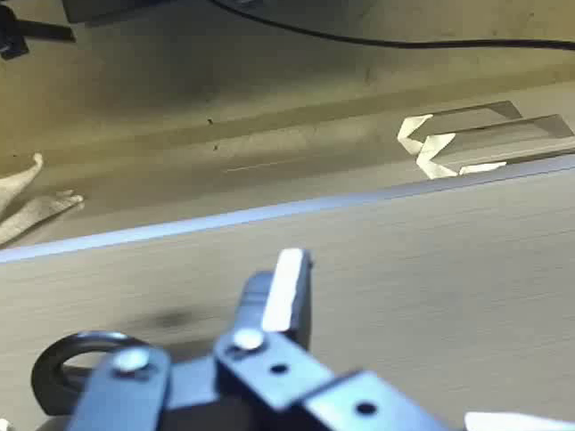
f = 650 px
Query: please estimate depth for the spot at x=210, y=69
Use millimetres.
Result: around 1371mm
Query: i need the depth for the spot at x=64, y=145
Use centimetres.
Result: around 145.0cm
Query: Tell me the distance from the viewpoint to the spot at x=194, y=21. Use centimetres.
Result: around 135.1cm
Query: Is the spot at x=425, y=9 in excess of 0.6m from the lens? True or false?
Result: true
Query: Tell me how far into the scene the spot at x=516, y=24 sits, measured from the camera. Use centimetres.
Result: around 127.4cm
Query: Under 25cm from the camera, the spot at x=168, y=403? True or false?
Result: true
